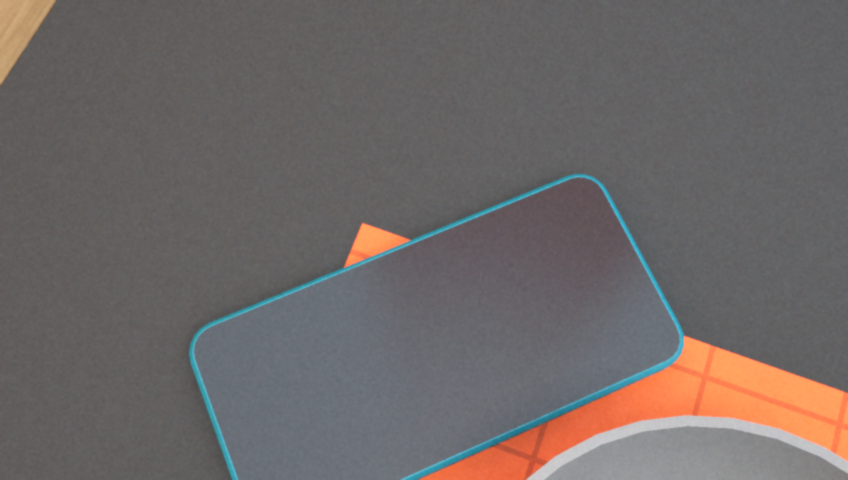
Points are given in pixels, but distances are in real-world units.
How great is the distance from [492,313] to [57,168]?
0.172 m

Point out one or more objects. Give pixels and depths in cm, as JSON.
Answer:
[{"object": "phone", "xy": [438, 344], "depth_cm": 31.7}]

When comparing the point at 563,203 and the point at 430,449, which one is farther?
the point at 563,203

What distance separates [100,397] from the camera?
0.319 m

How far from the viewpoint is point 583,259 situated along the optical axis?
32.7cm

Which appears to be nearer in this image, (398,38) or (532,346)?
(532,346)

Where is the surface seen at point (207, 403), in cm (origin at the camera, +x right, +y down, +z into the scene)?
(-7.3, 5.5, 31.1)

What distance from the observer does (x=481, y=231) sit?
1.083 feet

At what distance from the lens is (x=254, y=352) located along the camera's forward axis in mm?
316

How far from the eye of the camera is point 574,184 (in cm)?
33.6

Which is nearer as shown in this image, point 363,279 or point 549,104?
point 363,279

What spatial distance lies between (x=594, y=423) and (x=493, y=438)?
0.120 feet

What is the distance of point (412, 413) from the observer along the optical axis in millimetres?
309

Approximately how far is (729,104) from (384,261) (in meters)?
0.148

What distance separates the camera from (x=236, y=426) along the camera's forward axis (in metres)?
0.307

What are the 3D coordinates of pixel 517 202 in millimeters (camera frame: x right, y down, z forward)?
(34, -14, 334)

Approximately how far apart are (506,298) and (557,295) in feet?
0.059

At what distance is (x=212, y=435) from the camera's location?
1.034 ft
